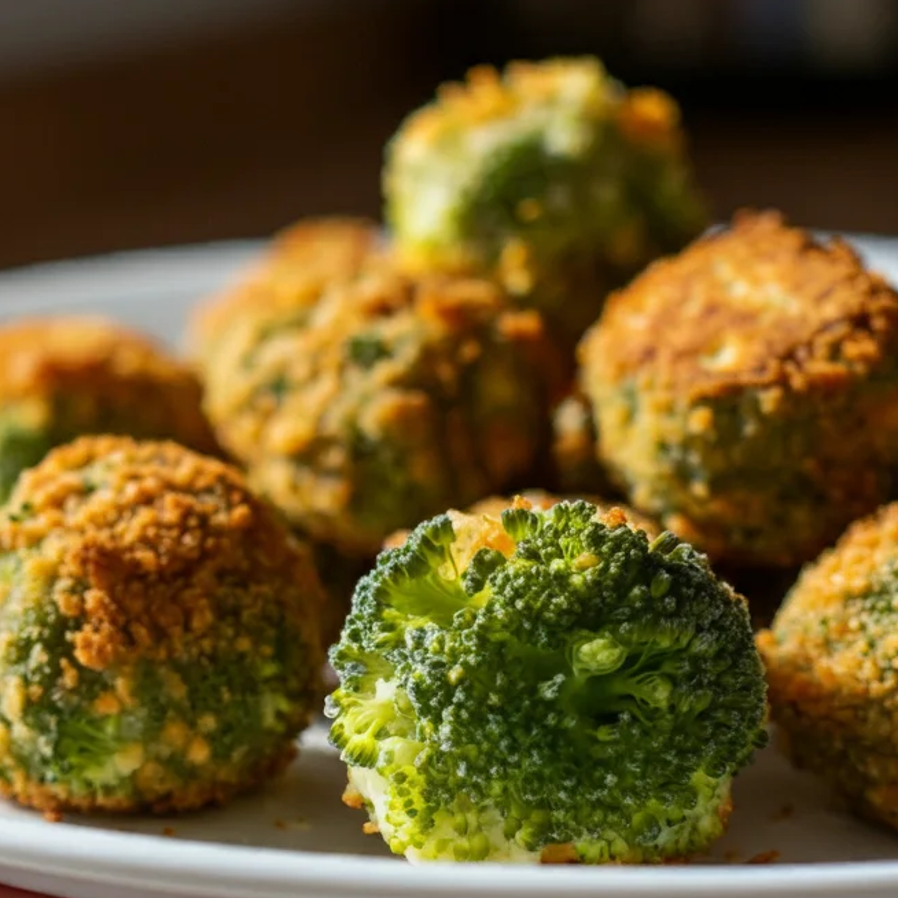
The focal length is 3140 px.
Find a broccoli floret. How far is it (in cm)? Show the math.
Location: (547, 691)
Endpoints: (341, 677), (762, 703)
Size in pixels = sqrt((762 - 341)^2 + (703 - 677)^2) = 422 px
Real size ≈ 4.2 cm
Distance from the camera = focal length * real size / size in pixels = 3140 * 4.2 / 422 = 31.3 cm
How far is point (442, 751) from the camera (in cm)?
31.1
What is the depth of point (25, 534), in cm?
34.6
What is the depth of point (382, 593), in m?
0.32
